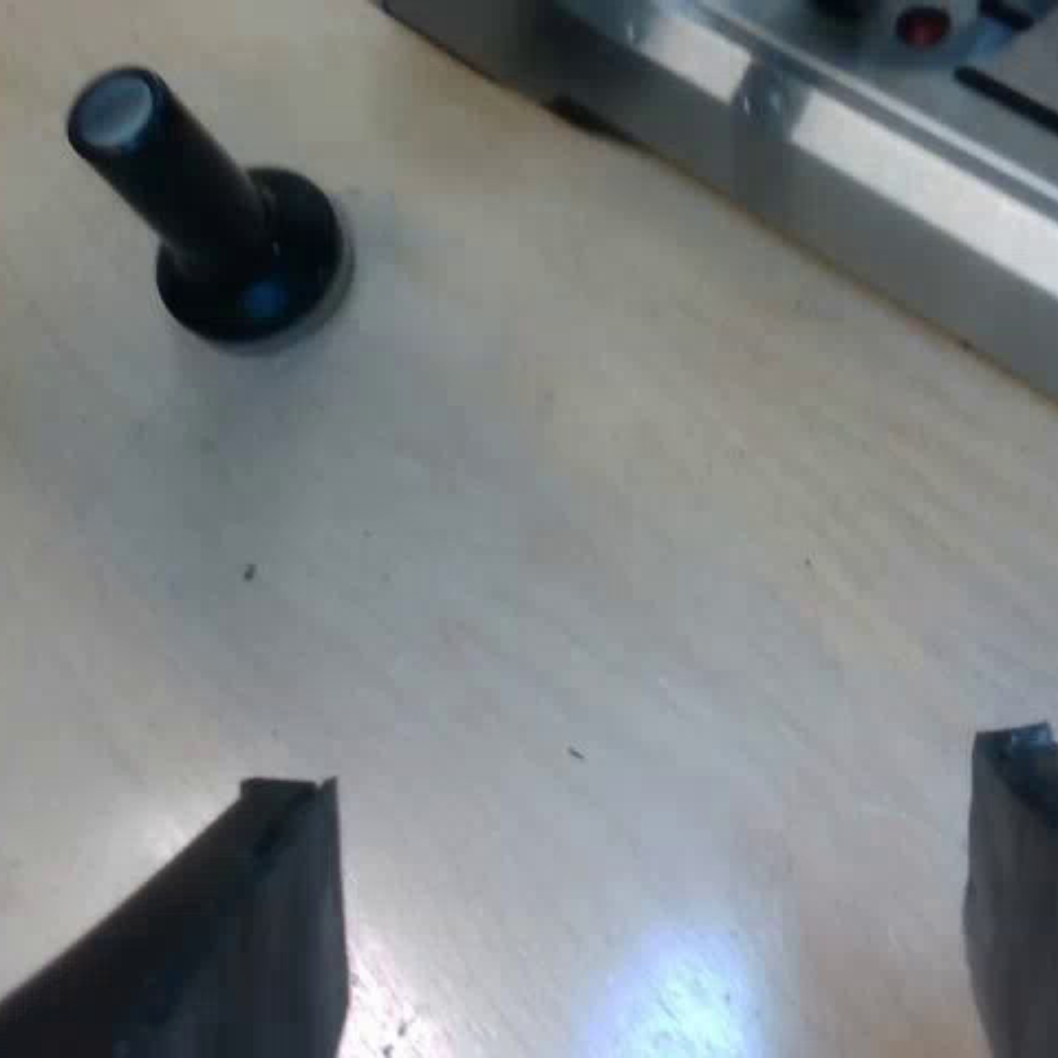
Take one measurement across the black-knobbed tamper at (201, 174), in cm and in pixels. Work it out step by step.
Actual span ≈ 7.1 cm
Opposite edges: (137, 66), (292, 326)
Span in the image = sqrt((292 - 137)^2 + (326 - 66)^2) = 303 px
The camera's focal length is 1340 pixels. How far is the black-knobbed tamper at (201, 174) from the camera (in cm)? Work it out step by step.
Distance from the camera = focal length * actual span / span in the image = 1340 * 7.1 / 303 = 31.4 cm
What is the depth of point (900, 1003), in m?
0.267
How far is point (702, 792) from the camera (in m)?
0.288
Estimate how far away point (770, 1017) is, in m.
0.271
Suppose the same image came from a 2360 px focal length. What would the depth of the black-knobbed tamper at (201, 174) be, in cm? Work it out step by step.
Distance from the camera = focal length * actual span / span in the image = 2360 * 7.1 / 303 = 55.3 cm
